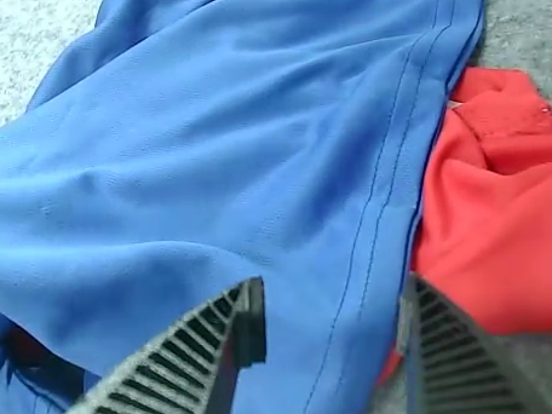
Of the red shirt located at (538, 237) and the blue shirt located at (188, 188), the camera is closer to the red shirt.
